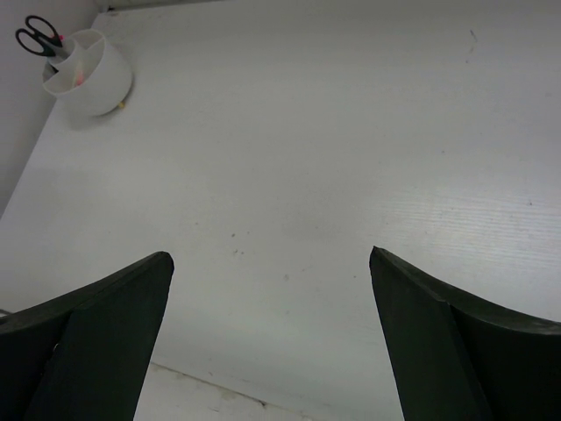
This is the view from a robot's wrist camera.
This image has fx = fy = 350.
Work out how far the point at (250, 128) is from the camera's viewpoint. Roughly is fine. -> 23 inches, roughly.
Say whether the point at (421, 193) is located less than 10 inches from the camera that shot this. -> no
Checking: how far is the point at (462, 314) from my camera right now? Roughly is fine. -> Approximately 3 inches.
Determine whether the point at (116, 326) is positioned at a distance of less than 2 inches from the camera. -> no
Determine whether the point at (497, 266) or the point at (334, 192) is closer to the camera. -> The point at (497, 266) is the nearer one.
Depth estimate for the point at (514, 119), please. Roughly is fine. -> Around 18 inches.
